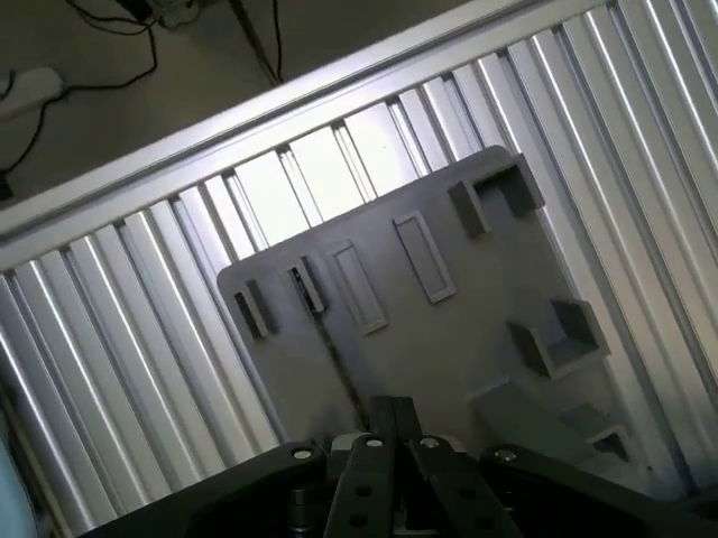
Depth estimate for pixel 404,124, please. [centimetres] approximately 29.4 cm
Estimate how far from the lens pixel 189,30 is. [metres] approximately 1.141 m
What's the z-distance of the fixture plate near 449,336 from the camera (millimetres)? approximately 285 mm
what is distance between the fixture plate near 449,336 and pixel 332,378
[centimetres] approximately 8.0 cm
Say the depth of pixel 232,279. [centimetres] approximately 28.6 cm
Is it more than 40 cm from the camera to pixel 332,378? nope
